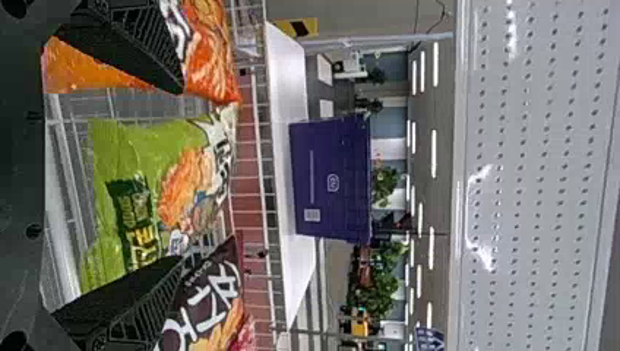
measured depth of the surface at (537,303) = 17.0 inches
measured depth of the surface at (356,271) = 349.0 inches
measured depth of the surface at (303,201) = 53.9 inches
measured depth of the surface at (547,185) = 15.8 inches
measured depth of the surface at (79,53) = 9.0 inches
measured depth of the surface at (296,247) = 55.3 inches
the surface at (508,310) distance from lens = 17.3 inches
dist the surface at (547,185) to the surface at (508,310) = 7.3 inches
